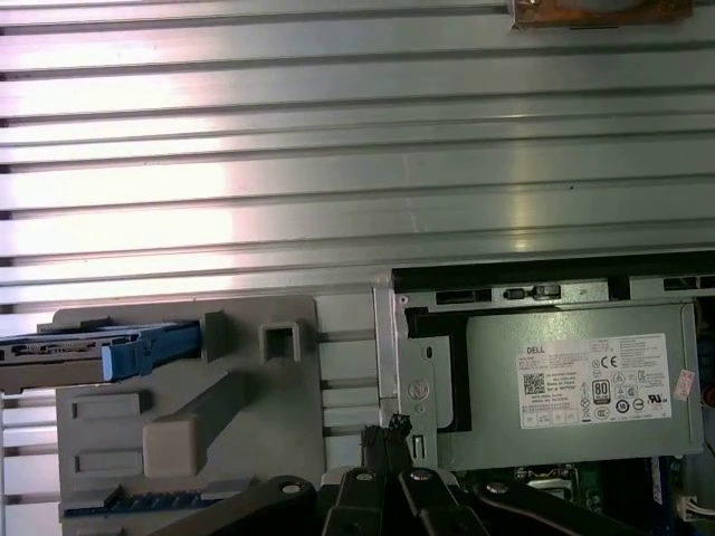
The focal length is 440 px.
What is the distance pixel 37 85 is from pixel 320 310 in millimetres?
311

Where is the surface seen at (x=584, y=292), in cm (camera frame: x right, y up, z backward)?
(11.0, -0.9, -21.1)

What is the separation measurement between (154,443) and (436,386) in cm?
14.6

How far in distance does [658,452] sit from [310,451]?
24.5cm

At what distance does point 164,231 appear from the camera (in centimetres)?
37.4

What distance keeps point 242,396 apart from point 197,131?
0.227 meters

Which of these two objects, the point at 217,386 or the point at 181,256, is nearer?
the point at 217,386

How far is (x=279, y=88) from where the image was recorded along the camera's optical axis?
37.8cm

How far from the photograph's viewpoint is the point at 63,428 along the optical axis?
1.175 feet

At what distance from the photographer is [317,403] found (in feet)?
1.201

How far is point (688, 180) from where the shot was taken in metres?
0.385

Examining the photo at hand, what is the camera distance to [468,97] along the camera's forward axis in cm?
38.2

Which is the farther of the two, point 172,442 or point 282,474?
point 282,474

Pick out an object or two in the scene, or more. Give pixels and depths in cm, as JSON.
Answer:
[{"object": "holder", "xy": [190, 423], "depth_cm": 22.9}]

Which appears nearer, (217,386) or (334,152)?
(217,386)

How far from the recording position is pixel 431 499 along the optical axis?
0.341 feet

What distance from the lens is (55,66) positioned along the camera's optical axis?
37.6 centimetres

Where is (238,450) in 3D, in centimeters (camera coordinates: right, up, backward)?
(-9.7, -14.5, -36.3)
